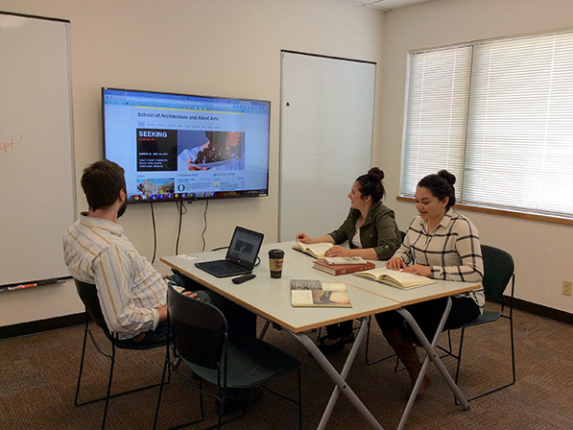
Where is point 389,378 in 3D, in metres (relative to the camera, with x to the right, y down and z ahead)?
(0.64, 1.02, 3.09)

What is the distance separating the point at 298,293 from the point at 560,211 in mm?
2863

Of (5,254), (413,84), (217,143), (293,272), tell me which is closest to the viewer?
(293,272)

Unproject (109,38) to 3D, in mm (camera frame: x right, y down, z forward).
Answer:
(-1304, -1300, 3667)

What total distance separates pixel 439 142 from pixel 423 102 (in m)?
0.46

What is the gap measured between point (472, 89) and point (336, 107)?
131cm

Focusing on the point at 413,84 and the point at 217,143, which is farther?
the point at 413,84

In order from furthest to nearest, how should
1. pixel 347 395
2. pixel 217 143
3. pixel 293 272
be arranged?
1. pixel 217 143
2. pixel 293 272
3. pixel 347 395

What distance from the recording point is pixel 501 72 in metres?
4.42

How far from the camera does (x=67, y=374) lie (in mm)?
3046

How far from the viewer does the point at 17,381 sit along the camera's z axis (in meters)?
2.95

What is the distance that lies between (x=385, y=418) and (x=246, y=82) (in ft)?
9.81

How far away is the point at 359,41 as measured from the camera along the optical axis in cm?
516

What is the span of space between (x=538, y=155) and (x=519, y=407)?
2298 mm

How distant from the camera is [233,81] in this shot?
432cm

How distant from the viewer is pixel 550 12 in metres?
3.99

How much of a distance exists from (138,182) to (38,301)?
1127mm

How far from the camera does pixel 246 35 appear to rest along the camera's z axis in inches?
170

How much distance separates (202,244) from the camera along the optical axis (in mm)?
4348

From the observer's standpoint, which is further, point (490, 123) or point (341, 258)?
point (490, 123)

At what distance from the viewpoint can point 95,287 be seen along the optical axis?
7.19 ft

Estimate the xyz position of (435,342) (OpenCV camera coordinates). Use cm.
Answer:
(77, 66, 257)
